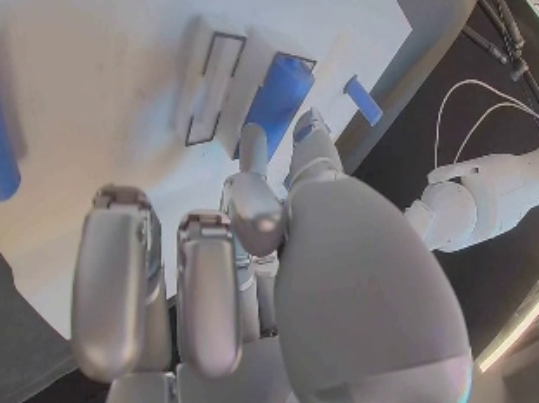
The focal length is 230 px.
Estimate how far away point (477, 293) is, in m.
0.801
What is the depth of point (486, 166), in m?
0.306
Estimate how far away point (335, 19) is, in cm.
15.1
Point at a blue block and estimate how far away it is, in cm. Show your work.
Location: (281, 97)
Edges: (257, 95), (295, 114)
Size in pixels = √((295 - 257)² + (114 - 95)²) = 42 px
Real size ≈ 2.4 cm
Depth = focal length · real size / size in pixels = 230 · 2.4 / 42 = 13.1 cm
